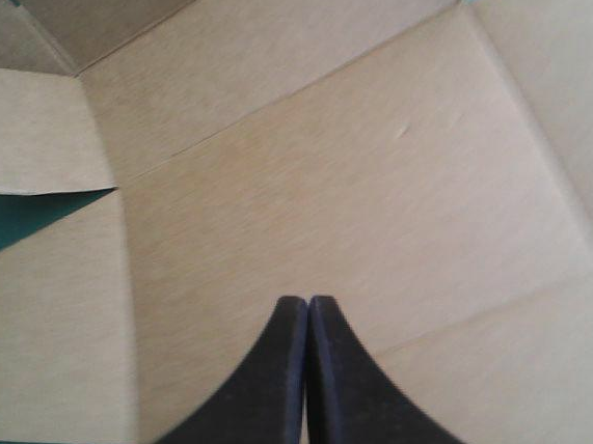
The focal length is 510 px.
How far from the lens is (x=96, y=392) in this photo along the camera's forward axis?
334 mm

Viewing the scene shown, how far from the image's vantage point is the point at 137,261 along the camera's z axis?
0.37 meters

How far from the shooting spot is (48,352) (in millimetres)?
346

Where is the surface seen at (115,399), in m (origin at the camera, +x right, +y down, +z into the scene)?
(-0.113, 0.112, 0.332)

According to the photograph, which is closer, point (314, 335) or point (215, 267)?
point (314, 335)

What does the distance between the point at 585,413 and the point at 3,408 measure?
1.195 ft

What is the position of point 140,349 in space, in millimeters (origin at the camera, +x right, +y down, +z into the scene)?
(-103, 84, 346)

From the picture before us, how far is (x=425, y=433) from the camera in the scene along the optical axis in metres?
0.07

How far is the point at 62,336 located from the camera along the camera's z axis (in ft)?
1.15

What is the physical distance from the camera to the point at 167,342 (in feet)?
1.14

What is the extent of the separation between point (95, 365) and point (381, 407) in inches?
12.13

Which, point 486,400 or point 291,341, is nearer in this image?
point 291,341

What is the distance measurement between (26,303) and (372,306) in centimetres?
23.8

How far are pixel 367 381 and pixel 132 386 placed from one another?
28.7 cm

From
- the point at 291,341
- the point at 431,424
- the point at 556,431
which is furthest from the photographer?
the point at 556,431

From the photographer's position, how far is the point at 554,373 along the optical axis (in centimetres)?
34.1

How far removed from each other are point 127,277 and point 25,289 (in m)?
0.07

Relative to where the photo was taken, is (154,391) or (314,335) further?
(154,391)

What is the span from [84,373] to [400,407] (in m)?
0.31

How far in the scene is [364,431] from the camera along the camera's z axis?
2.76 inches

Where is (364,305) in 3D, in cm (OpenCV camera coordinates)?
(4.6, 5.7, 35.1)

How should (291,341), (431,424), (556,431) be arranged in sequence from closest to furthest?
(431,424)
(291,341)
(556,431)

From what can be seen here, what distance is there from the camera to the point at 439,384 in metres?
0.34
